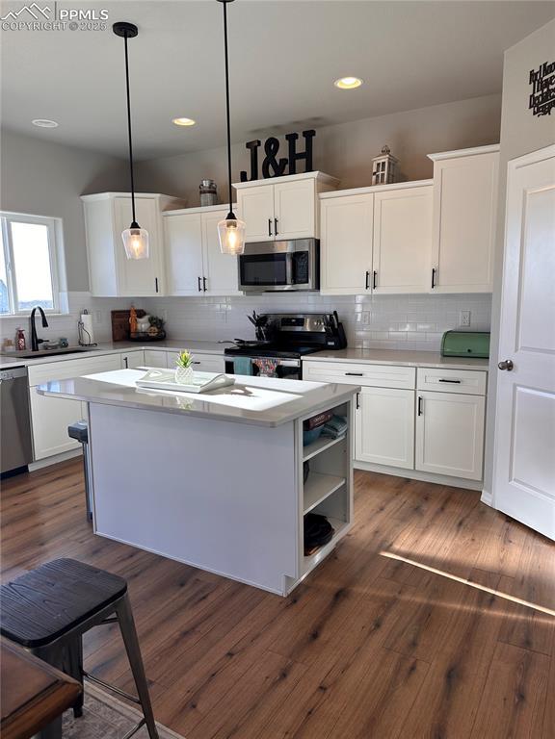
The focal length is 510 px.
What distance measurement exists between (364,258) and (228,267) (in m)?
1.36

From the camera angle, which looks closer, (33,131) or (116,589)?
(116,589)

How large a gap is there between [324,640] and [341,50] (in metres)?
3.08

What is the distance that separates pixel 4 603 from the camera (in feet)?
4.40

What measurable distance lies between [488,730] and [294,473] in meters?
1.11

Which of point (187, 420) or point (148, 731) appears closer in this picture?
point (148, 731)

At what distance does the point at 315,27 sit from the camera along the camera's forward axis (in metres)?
2.66

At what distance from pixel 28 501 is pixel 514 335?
3.36 m

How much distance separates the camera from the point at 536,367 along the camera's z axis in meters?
2.85

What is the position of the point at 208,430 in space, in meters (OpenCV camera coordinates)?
(-0.33, 0.30, 2.45)

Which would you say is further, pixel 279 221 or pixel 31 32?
pixel 279 221

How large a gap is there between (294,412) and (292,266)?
2292mm

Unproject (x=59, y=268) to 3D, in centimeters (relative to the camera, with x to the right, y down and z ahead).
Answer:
(-211, -97, 488)

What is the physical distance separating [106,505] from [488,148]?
10.7 ft

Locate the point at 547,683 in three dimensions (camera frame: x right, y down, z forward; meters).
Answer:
(0.97, 1.13, 1.82)

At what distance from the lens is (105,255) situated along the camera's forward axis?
16.2ft

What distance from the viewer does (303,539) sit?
2.35 m

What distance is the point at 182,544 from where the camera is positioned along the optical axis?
8.66 ft

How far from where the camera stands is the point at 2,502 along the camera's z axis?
3.50 m

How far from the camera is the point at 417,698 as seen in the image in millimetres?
1764

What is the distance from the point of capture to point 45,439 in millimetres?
4156

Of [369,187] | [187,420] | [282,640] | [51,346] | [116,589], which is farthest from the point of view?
[51,346]

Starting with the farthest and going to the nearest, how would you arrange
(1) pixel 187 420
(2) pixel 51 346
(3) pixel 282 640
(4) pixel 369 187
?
(2) pixel 51 346
(4) pixel 369 187
(1) pixel 187 420
(3) pixel 282 640
